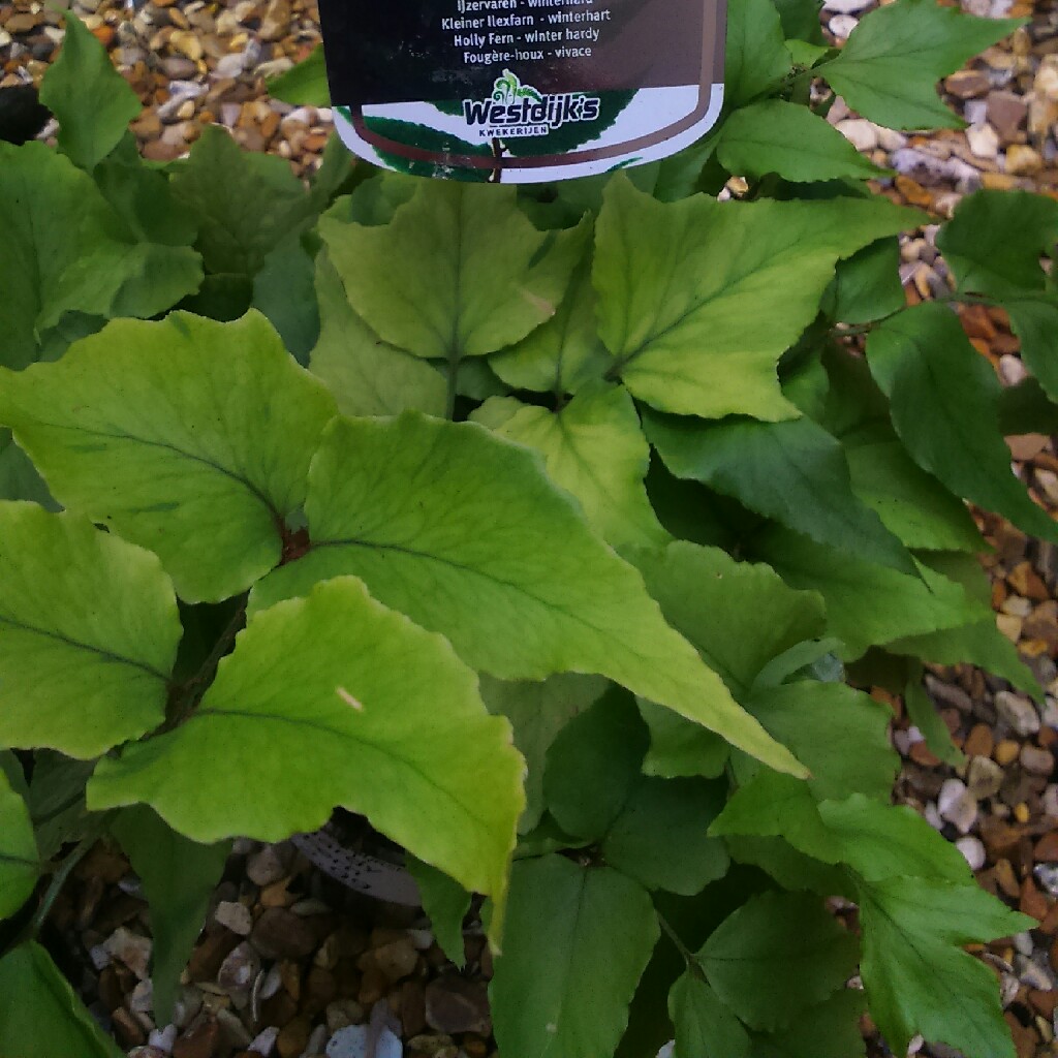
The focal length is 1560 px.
How much is the width of the leaf stem at column 680, row 946 in metres? Leave out the unit.
Answer: 0.002
I'd like to know the width of the brown pebble at column 282, row 935. (in metres) Leave out the unit.
Answer: 0.014
Please tell me how long the light green leaf at column 496, row 565 is. (in metres) Leave out the unit.
Answer: 0.100
distance camera the light green leaf at column 496, row 565
(in metres) Leave out the unit.
Answer: 0.271
In terms of distance to the camera, which is greater: the brown pebble at column 282, row 935 or the dark green leaf at column 169, row 892?
Answer: brown pebble
